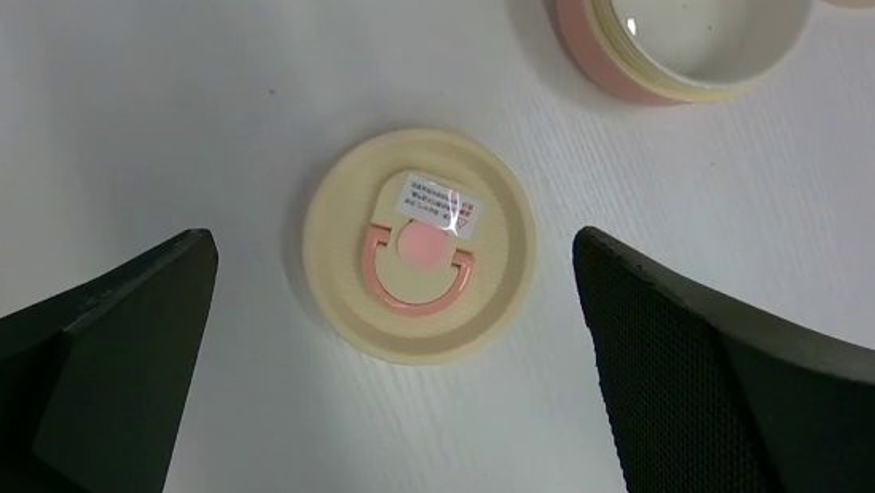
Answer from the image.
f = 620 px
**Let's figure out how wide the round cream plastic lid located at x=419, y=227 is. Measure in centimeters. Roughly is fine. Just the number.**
11

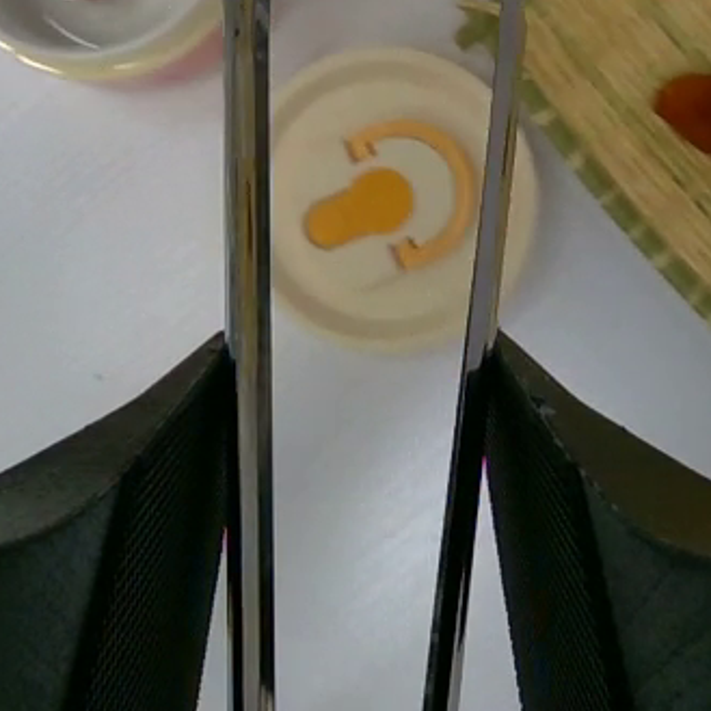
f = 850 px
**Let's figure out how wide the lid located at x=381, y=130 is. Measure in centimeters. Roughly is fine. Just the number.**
8

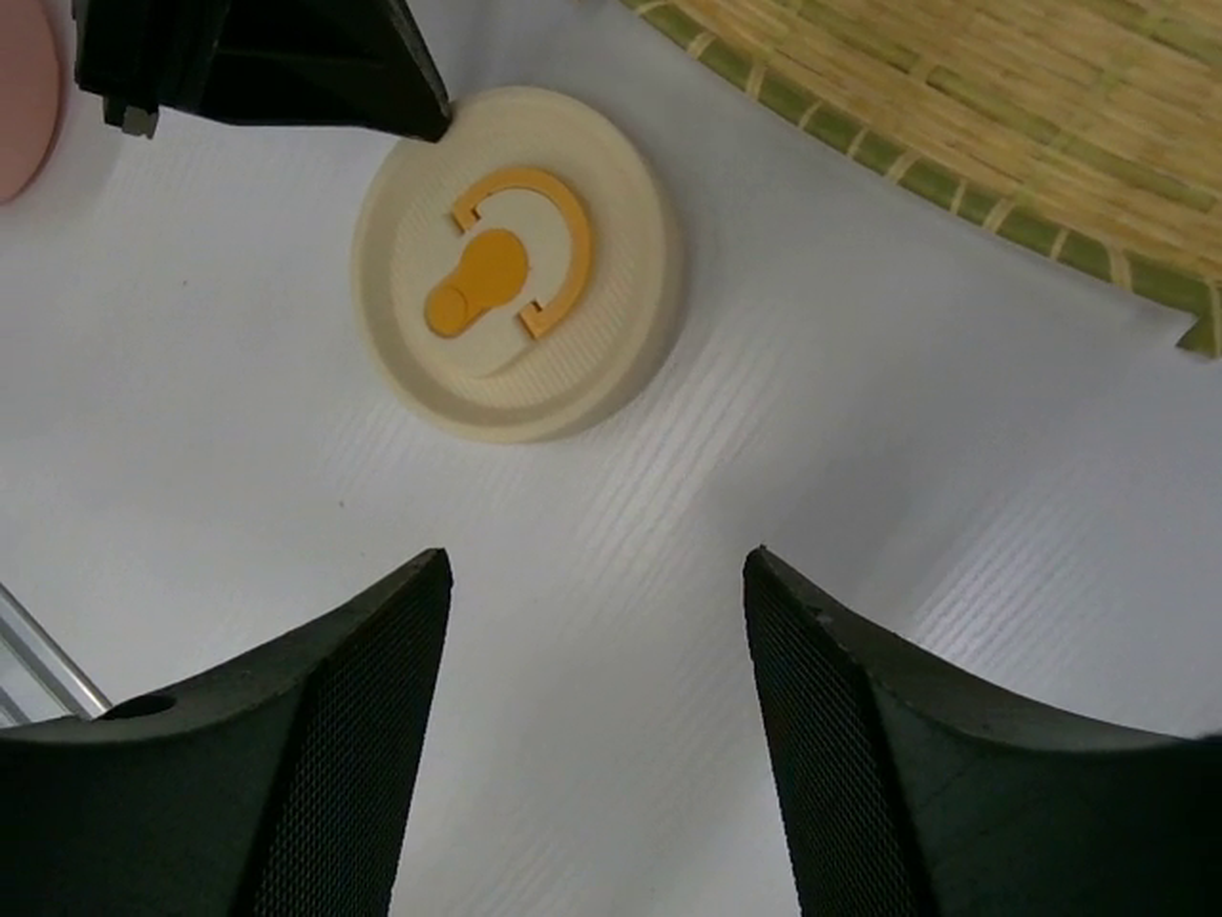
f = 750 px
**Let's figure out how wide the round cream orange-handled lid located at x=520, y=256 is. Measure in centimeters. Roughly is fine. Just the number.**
11

